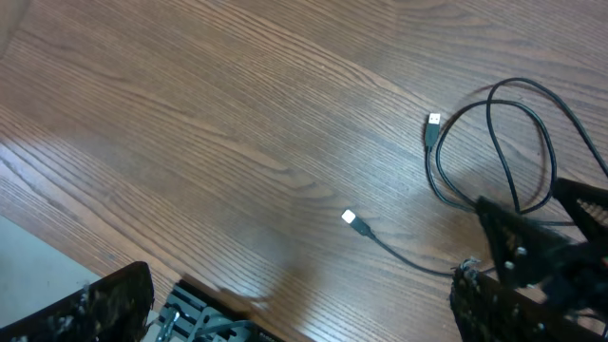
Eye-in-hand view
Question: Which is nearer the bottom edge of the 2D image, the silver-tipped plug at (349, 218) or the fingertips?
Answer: The fingertips are nearer the bottom of the 2D image than the silver-tipped plug at (349, 218).

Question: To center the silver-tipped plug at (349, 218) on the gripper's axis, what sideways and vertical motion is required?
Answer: The gripper should go 57 millimetres to the right and 158 millimetres down.

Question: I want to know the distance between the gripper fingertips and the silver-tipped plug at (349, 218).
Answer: Something like 311 millimetres.

